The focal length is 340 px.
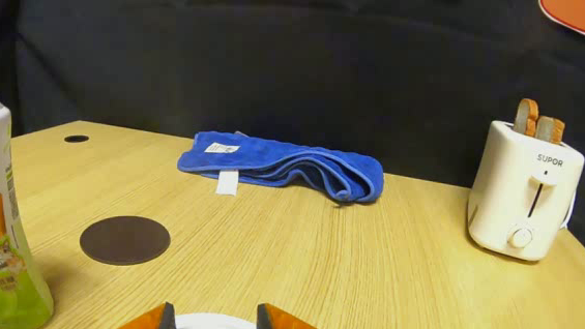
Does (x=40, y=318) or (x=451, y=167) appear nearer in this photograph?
(x=40, y=318)

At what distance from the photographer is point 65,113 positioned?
688 millimetres

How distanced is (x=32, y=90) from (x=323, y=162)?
2.684 feet

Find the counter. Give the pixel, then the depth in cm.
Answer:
[375, 302], 25.5 cm

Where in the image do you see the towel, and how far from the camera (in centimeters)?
[284,166], 48.5 centimeters

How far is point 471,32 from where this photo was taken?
420 mm

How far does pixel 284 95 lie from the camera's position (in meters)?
0.560

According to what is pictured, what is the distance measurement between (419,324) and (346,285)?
8.1 cm

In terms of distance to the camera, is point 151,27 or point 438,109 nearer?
point 438,109

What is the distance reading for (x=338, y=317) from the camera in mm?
234

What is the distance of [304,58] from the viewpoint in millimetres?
523

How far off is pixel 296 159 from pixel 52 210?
33.7cm

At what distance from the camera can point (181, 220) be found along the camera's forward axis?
344 mm

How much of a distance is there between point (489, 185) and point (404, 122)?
0.687 ft

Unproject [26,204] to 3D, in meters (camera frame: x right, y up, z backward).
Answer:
(-0.323, -0.058, -0.308)

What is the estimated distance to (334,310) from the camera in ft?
0.790

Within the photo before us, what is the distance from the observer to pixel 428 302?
25.5 cm

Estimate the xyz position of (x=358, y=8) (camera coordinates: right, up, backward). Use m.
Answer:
(0.118, 0.273, -0.463)

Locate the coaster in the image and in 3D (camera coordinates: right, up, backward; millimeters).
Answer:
[124,240], at (-161, -86, -285)

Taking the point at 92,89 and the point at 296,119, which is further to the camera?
the point at 92,89

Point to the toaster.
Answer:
(524, 189)
